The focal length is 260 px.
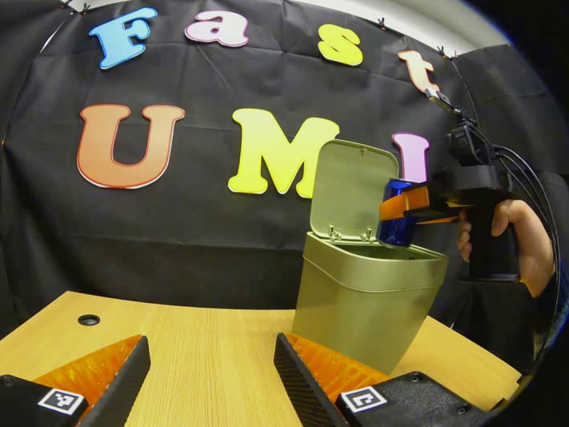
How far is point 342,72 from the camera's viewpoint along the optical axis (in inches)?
31.44

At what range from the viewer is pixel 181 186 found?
0.60 metres

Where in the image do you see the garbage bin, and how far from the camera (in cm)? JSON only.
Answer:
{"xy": [366, 300], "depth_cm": 26.9}

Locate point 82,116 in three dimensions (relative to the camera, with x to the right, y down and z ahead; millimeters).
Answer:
(-517, -326, 488)

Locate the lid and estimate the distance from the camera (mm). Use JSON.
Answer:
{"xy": [350, 192], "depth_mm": 450}

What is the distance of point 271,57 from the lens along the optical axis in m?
0.72

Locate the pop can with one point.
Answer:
(395, 217)

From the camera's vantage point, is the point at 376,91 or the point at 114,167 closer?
the point at 114,167

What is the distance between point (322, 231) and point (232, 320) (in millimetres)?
306

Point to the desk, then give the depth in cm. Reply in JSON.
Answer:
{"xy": [202, 356], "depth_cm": 36.7}

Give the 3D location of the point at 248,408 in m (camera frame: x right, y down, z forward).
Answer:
(-0.026, 0.304, 0.255)

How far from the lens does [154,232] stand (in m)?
0.56

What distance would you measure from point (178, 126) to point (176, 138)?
44 mm

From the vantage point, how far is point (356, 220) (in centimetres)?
46.1

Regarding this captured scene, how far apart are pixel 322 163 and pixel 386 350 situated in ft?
1.13

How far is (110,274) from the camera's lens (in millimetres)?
513

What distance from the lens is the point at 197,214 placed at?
0.61m

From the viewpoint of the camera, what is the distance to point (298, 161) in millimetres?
738

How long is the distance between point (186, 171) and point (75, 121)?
0.37 meters

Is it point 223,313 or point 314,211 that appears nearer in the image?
point 314,211
